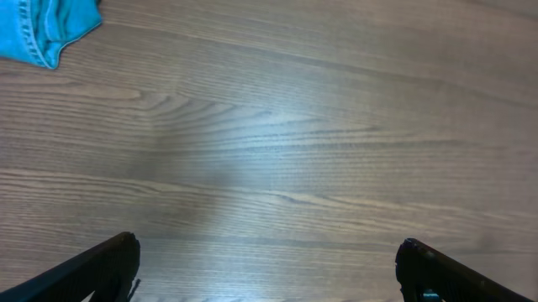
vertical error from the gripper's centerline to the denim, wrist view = Up: 67 millimetres.
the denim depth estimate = 324 millimetres.
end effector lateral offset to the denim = Left: 271 millimetres.
